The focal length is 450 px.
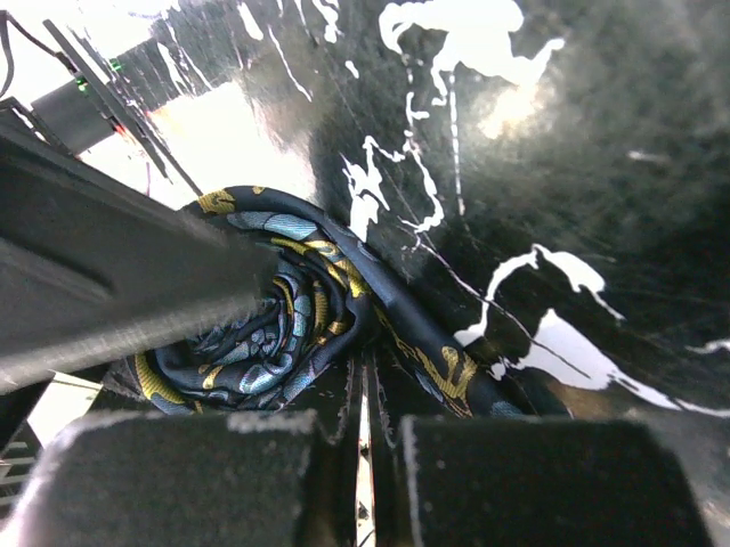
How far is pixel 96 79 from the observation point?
0.446m

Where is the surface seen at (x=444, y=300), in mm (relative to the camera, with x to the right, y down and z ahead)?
(16, 5, 94)

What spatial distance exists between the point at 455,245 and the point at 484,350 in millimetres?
30

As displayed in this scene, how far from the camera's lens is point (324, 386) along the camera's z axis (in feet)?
0.306

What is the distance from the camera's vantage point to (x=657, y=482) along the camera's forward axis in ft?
0.102

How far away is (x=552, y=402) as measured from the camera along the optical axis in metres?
0.083

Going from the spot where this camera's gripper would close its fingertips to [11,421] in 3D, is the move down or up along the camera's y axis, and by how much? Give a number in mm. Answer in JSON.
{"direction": "down", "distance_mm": 34}

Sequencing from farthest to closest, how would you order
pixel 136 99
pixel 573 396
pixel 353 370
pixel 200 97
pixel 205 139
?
pixel 136 99 > pixel 205 139 > pixel 200 97 > pixel 353 370 > pixel 573 396

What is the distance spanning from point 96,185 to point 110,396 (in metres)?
0.119

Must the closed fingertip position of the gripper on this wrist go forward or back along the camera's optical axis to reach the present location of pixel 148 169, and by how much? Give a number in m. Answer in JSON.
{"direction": "forward", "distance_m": 0.401}

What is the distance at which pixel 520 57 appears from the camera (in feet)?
0.133

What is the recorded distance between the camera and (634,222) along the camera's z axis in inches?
1.66

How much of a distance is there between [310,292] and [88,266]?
5.5 cm

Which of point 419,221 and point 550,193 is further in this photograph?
point 419,221

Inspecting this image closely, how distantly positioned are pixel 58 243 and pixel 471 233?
0.087m

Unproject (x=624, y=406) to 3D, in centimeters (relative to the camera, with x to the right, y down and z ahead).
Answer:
(3.7, 1.9, 6.4)

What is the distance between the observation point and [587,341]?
6.1 centimetres

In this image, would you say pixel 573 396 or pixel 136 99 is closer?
pixel 573 396

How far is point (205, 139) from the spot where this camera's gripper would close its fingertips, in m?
0.116

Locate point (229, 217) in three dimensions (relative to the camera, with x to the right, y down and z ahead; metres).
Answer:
(-0.040, -0.018, 0.128)

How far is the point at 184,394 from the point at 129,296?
51 millimetres

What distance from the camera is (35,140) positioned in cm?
9.8

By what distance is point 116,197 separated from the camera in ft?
0.330

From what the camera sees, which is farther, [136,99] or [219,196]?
[136,99]

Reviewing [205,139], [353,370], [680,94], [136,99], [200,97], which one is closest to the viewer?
[680,94]

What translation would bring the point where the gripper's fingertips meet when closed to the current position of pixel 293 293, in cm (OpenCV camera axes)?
(-2.0, -1.5, -2.3)
